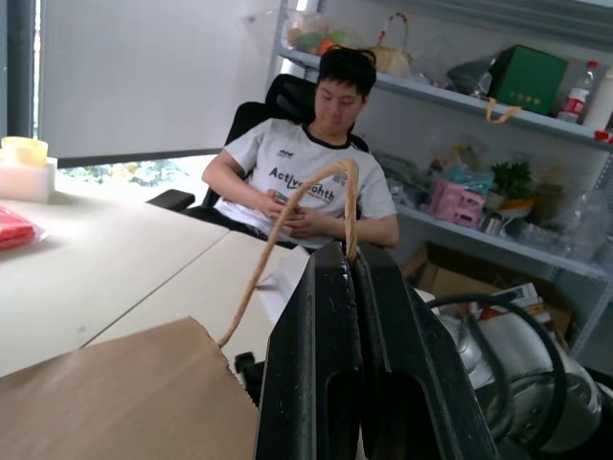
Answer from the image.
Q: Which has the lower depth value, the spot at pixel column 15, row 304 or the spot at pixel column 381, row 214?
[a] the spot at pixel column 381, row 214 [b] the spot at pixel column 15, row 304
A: [b]
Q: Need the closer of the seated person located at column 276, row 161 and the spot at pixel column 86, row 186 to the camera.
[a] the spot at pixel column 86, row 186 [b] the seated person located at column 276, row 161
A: [a]
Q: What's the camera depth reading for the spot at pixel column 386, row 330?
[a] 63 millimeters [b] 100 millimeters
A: [a]
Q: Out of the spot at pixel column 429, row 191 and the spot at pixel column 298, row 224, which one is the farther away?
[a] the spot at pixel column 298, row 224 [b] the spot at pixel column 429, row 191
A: [b]
